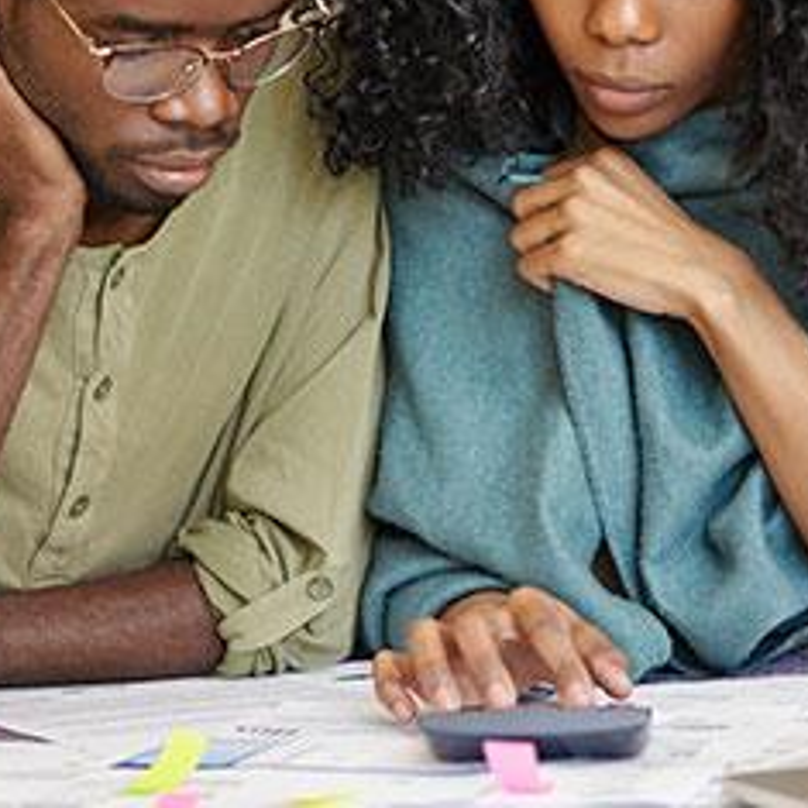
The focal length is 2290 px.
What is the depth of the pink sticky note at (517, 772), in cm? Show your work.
Endpoints: (487, 741), (550, 791)
Real size: about 3.5 cm
Size in the image = sqrt((550 - 487)^2 + (791 - 741)^2) = 80 px
Depth = focal length * real size / size in the image = 2290 * 3.5 / 80 = 100.2 cm
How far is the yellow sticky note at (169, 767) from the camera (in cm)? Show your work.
Endpoints: (198, 732), (148, 795)
Real size: about 3.6 cm
Size in the image = sqrt((198 - 148)^2 + (795 - 732)^2) = 80 px
Depth = focal length * real size / size in the image = 2290 * 3.6 / 80 = 103.0 cm
